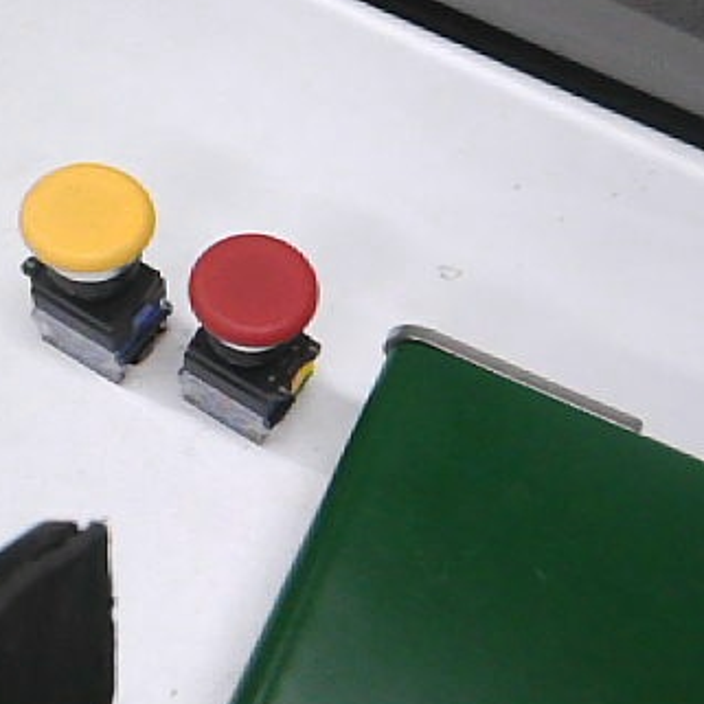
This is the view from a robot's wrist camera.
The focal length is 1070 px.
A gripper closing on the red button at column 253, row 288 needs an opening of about 3.7 cm.
